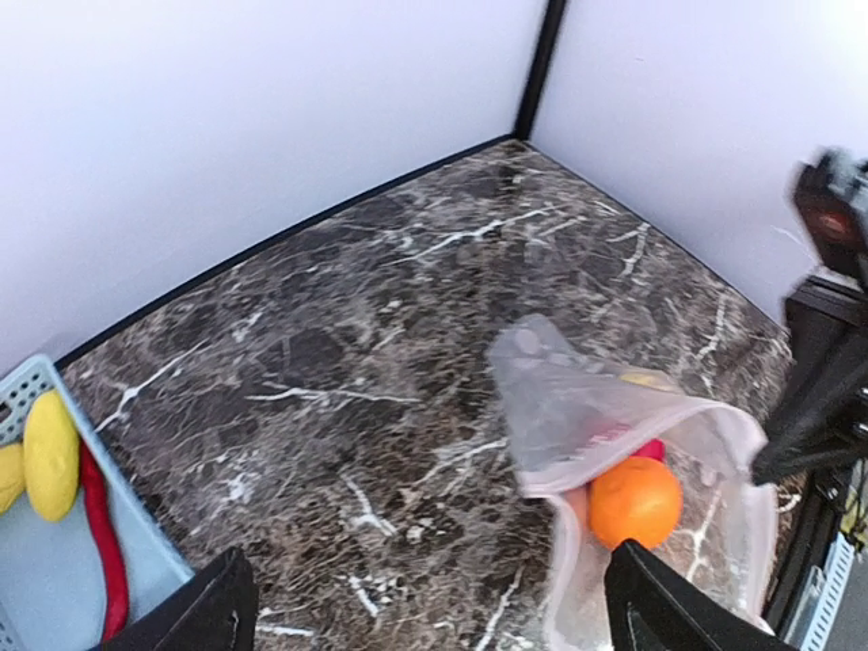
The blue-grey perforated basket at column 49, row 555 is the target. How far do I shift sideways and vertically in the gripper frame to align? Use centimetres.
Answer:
34.4 centimetres to the left and 22.2 centimetres down
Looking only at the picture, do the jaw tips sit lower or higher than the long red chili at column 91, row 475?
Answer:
lower
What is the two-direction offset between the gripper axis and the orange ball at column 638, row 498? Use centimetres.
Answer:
14.9 centimetres to the right and 14.2 centimetres down
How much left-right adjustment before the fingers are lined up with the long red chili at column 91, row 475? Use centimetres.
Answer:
30.5 centimetres to the left
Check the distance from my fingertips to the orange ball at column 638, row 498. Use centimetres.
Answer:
about 25.8 centimetres
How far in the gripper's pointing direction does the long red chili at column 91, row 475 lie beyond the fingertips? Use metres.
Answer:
about 0.187 metres
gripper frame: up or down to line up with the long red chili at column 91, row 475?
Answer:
down
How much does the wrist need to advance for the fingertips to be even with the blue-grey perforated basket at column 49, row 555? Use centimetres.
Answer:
about 11.9 centimetres
